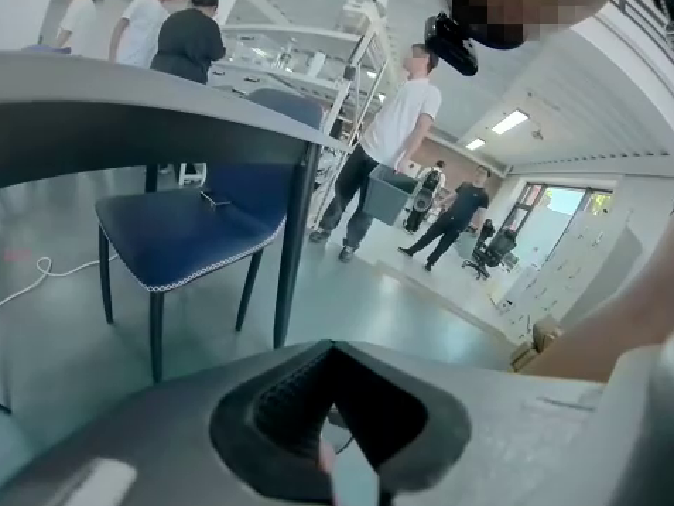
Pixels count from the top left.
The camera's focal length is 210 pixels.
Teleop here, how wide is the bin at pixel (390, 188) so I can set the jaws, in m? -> 0.230 meters
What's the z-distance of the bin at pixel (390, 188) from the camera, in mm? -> 1122 millimeters
